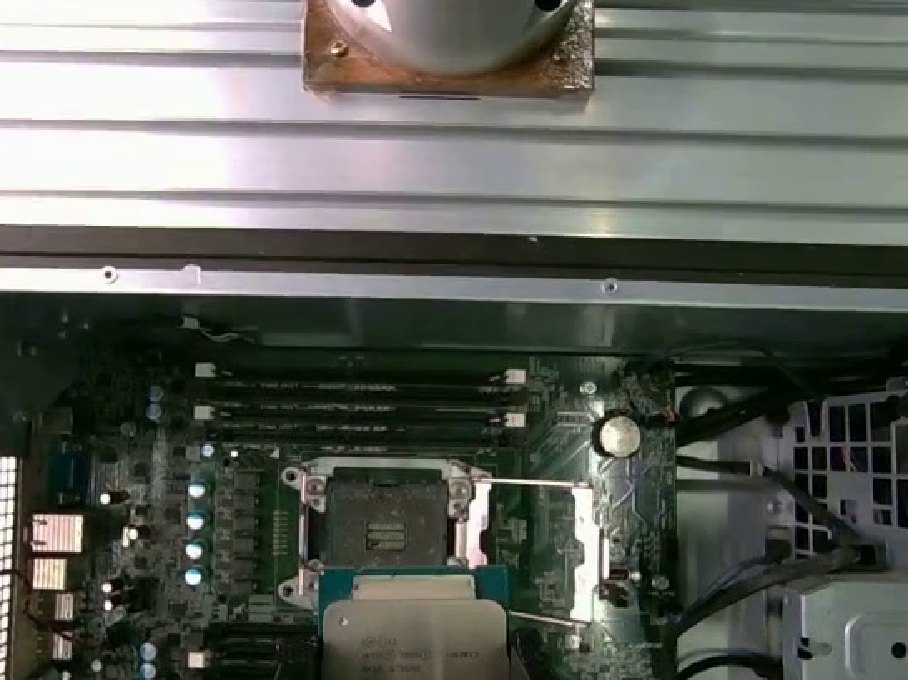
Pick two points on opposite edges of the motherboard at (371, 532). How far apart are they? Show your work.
Actual size ≈ 28.2 cm
Edge pixels: (85, 527), (675, 539)
Apparent size = sqrt((675 - 85)^2 + (539 - 527)^2) = 590 px
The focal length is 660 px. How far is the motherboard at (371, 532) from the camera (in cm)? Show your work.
Distance = focal length * actual size / apparent size = 660 * 28.2 / 590 = 31.5 cm
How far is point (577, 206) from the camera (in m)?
0.35
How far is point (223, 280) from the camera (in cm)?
18.0
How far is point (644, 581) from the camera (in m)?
0.32
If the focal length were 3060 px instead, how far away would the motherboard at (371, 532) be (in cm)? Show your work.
Distance = focal length * actual size / apparent size = 3060 * 28.2 / 590 = 146.3 cm
